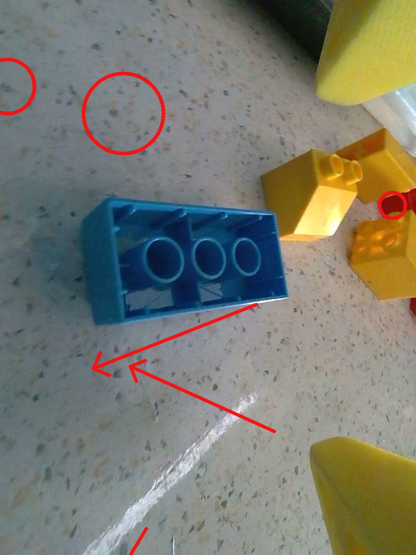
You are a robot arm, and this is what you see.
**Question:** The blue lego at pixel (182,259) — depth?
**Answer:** 96 mm

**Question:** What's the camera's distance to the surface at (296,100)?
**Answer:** 187 mm

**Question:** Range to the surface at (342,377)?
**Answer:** 172 mm

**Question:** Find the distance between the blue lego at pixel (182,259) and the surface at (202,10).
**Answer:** 128 mm

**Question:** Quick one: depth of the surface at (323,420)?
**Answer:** 158 mm

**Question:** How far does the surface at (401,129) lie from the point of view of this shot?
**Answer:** 227 mm

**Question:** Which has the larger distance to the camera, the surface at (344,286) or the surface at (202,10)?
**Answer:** the surface at (344,286)

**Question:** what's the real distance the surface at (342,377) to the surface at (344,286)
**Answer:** 49 mm

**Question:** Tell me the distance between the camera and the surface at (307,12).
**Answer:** 167 mm

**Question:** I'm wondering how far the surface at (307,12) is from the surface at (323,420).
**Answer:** 200 mm

